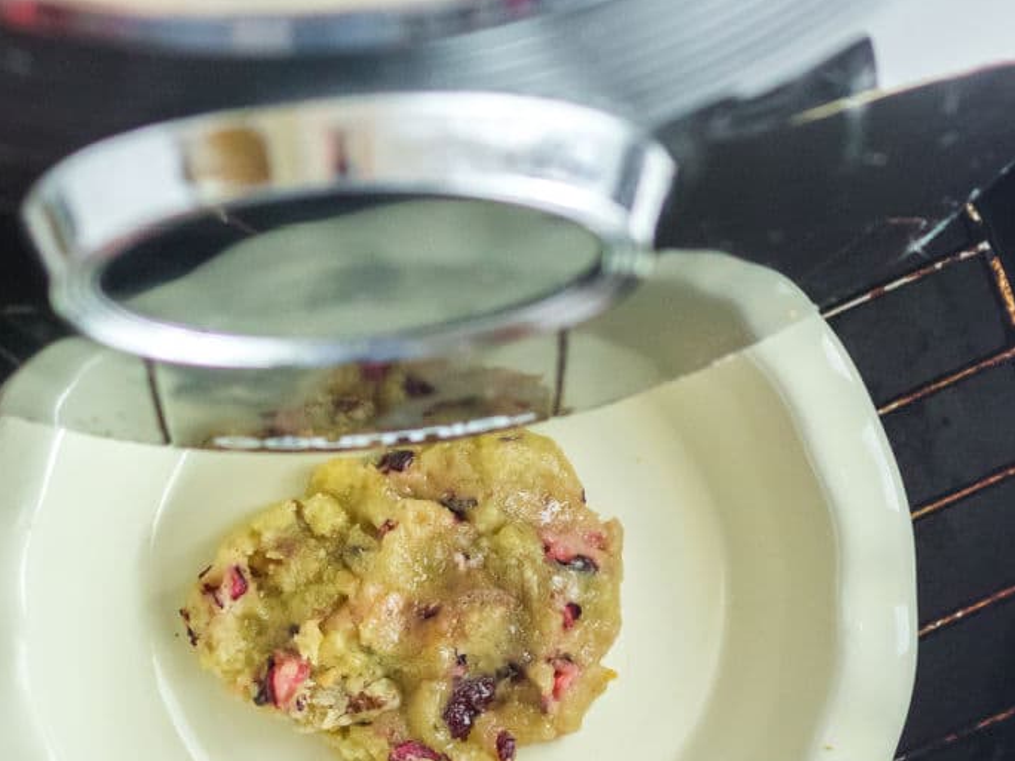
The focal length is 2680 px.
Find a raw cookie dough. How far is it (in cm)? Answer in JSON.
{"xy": [423, 613], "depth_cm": 39.6}
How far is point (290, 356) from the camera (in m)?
0.278
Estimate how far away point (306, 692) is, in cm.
39.2
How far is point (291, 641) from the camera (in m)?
0.395
